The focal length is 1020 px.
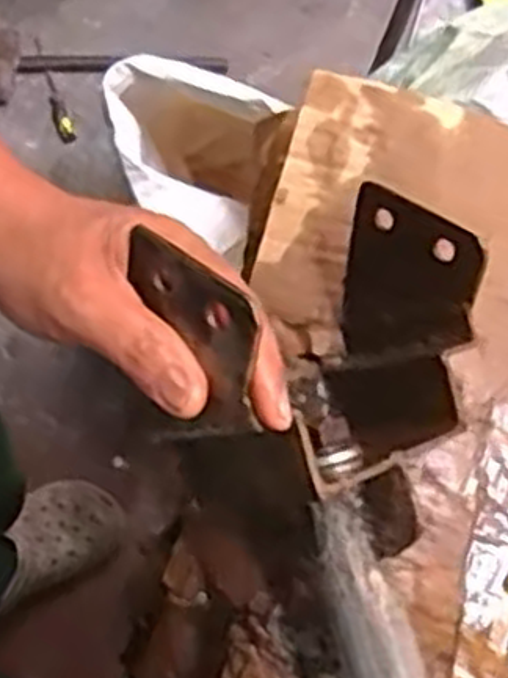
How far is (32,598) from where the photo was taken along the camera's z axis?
1.30 metres

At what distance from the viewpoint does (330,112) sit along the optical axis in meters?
0.54

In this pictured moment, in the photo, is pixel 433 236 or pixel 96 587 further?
pixel 96 587

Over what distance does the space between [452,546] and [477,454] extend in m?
0.04

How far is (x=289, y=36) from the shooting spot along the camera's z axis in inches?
65.46

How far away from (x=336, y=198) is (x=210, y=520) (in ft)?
0.56

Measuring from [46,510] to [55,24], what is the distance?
31.45 inches

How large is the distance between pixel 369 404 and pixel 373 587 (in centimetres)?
8.3

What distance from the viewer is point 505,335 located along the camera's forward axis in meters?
0.52

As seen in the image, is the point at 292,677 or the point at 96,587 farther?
the point at 96,587

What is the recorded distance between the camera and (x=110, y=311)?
377mm

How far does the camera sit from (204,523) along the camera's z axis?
49.3 cm

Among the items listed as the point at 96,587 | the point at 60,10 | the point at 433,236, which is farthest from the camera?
the point at 60,10

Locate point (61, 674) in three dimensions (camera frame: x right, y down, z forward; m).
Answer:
(-0.231, 0.395, 1.261)

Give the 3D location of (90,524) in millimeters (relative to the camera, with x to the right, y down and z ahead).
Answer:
(-215, 240, 1360)

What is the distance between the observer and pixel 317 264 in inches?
20.48

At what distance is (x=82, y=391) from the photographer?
1451 millimetres

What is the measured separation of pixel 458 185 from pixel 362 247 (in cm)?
7.4

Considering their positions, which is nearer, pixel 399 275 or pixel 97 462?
pixel 399 275

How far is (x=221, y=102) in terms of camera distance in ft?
3.70

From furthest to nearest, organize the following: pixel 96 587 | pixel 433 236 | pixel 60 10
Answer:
pixel 60 10 → pixel 96 587 → pixel 433 236

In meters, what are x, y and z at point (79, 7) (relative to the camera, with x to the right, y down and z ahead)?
(-0.293, -0.557, 1.651)

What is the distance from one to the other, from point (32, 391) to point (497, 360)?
3.372 feet
